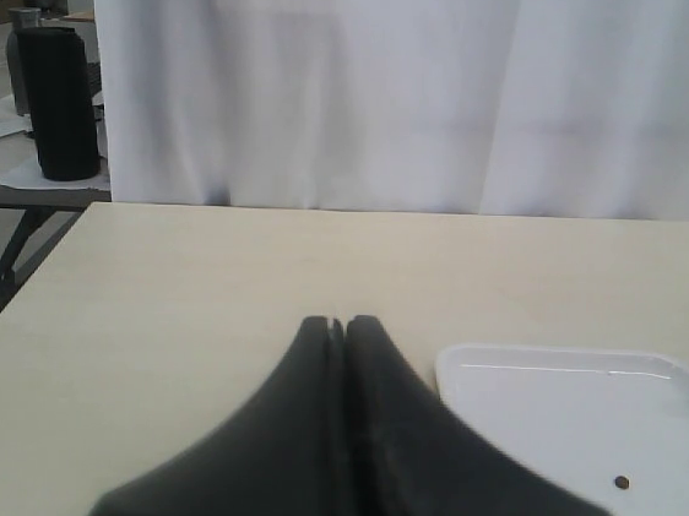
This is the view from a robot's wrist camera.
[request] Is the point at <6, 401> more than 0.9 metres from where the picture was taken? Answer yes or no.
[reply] No.
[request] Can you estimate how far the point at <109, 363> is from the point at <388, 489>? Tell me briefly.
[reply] About 0.402 metres, straight-line.
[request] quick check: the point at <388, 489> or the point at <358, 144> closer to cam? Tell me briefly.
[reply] The point at <388, 489>, it seems.
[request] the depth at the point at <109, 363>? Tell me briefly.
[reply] Close to 0.424 metres.
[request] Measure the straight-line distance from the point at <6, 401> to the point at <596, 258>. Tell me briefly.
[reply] Somewhere around 0.518 metres.
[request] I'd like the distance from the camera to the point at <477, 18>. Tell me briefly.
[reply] 0.571 metres from the camera.
